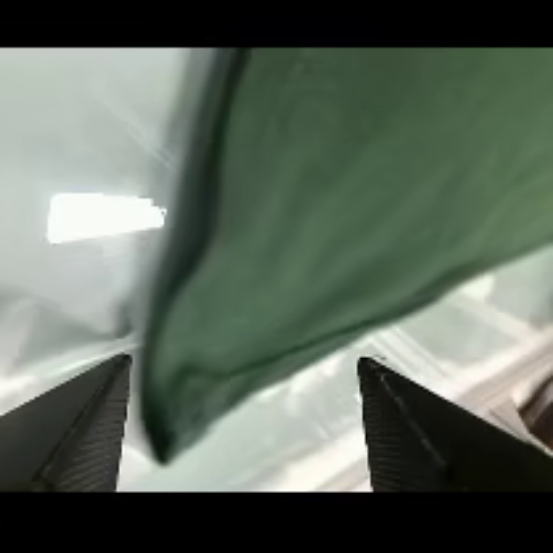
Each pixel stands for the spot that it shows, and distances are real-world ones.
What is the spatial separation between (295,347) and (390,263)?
0.171ft

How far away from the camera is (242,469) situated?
28.3cm

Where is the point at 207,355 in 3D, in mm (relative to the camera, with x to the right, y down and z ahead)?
(-23, 26, 209)

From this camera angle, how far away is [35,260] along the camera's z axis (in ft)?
0.461

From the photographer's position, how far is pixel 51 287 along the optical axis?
5.83 inches

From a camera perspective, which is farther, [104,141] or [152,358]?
[152,358]

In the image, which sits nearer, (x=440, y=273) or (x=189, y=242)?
(x=189, y=242)

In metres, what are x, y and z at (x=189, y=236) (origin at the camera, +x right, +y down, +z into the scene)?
(-0.023, -0.011, 0.169)

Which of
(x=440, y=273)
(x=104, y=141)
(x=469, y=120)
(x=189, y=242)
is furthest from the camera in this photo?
(x=440, y=273)

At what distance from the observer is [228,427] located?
25.1cm

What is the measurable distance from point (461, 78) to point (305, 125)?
6.9 cm

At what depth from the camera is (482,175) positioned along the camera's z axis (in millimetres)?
267

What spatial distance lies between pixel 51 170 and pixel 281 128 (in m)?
0.063

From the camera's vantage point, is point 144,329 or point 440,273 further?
point 440,273

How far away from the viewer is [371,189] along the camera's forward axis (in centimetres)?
21.5

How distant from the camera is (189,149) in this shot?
0.494 feet

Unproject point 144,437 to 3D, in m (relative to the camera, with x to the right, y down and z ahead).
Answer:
(-0.045, 0.055, 0.214)

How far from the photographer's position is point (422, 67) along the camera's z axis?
0.629 feet

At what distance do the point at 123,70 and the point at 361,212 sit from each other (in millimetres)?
112

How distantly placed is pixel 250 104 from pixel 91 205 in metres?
0.046

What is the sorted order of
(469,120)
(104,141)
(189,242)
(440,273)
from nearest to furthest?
(104,141) < (189,242) < (469,120) < (440,273)

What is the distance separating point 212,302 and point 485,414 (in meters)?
0.366

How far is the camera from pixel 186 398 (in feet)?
0.709
